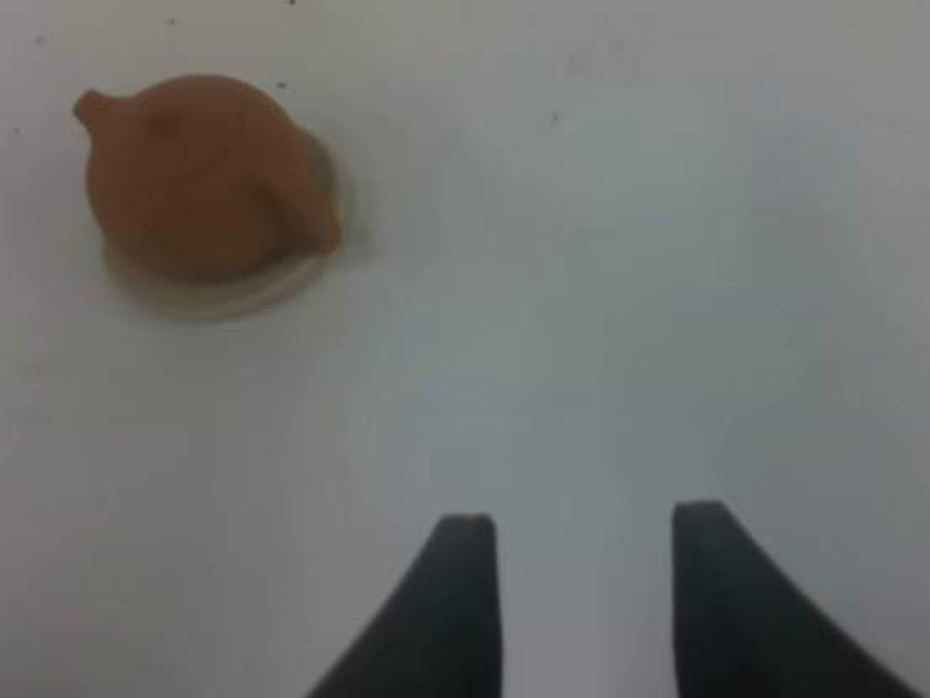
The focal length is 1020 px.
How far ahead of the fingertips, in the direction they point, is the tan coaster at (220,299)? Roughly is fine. Around 30 cm
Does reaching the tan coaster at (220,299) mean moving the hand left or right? Left
